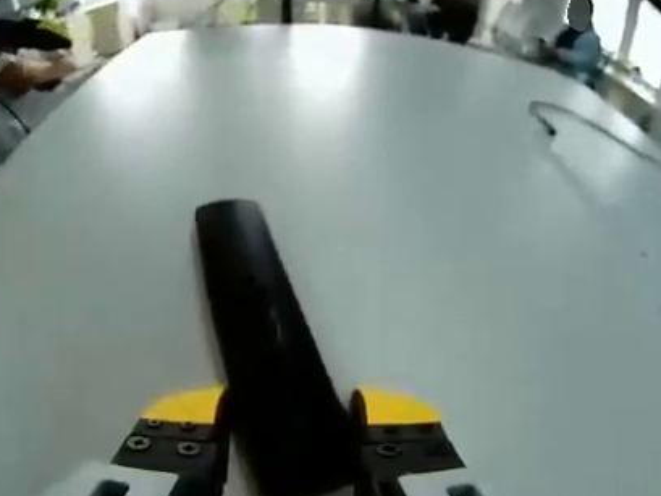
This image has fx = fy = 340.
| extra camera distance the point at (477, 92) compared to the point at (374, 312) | 25.5 centimetres |
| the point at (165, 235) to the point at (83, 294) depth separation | 3.6 centimetres |
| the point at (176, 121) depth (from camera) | 27.4 centimetres |
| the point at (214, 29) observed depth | 56.7 centimetres |
